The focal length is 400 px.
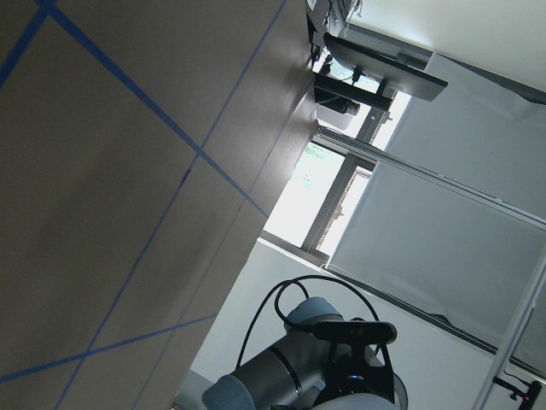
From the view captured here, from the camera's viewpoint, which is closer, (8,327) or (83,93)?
(83,93)

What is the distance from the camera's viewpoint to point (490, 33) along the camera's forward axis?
2326mm

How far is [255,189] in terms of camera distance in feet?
3.676

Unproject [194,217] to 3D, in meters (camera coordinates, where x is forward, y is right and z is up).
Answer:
(0.814, -0.160, -0.022)

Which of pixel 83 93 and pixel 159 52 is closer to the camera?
pixel 83 93

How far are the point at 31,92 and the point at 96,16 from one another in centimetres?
9.6

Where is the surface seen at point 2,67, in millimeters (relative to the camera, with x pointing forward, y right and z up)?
(316, -217, 112)

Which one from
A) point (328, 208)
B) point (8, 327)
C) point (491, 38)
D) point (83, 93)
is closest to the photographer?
point (83, 93)

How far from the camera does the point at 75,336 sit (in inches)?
23.50

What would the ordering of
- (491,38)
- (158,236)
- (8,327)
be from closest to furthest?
1. (8,327)
2. (158,236)
3. (491,38)

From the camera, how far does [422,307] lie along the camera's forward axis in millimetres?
2481

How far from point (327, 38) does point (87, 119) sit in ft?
2.264

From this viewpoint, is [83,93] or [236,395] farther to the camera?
[236,395]

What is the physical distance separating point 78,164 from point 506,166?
9.192ft

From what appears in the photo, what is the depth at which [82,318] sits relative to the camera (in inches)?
23.27

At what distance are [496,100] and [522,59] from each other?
321 mm

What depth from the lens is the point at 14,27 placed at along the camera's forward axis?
1.019 ft

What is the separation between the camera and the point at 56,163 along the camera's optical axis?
0.413m

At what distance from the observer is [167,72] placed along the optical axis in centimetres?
51.7

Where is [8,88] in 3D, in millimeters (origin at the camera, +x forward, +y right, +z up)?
(329, -221, 99)

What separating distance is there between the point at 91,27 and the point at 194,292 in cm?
76.7

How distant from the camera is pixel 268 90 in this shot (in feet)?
2.860

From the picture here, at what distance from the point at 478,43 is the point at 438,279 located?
1.499 meters
